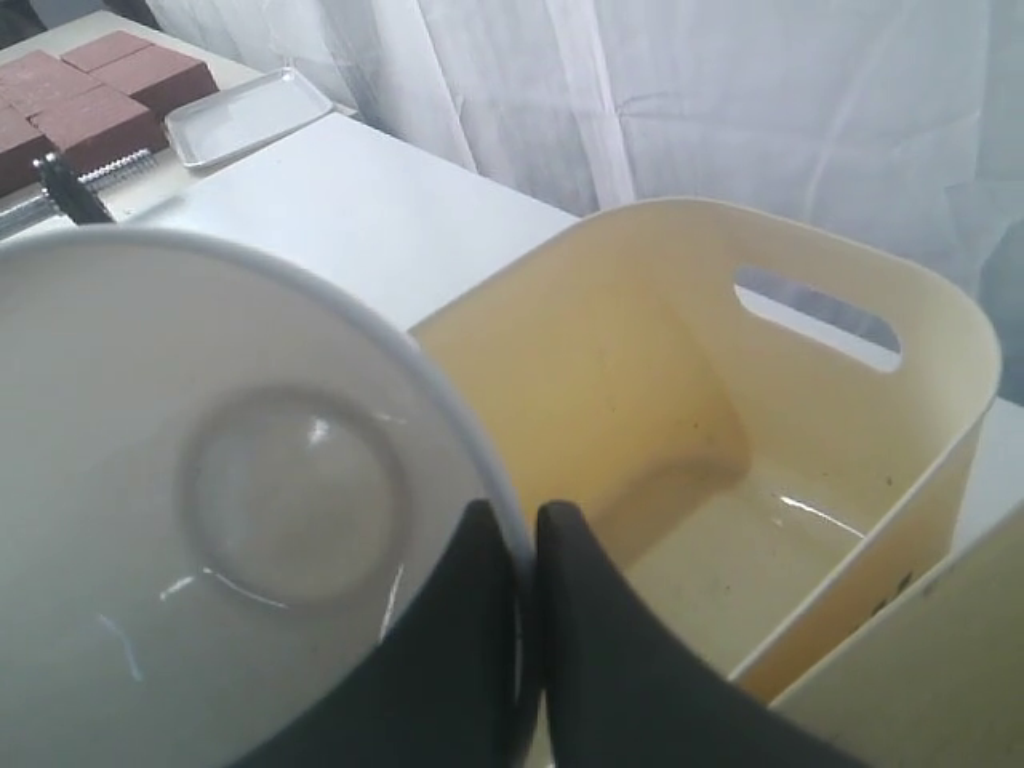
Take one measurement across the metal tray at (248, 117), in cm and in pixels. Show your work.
True size ≈ 18.4 cm
Edge pixels: (172, 150), (314, 87)
Size in the image = √((314 - 172)² + (150 - 87)²) = 155 px
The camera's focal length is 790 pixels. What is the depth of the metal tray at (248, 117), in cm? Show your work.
Depth = focal length · true size / size in the image = 790 · 18.4 / 155 = 93.8 cm
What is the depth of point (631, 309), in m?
0.349
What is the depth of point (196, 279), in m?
0.139
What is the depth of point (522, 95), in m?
0.662
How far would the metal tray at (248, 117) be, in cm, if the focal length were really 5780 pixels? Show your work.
Depth = focal length · true size / size in the image = 5780 · 18.4 / 155 = 686.1 cm
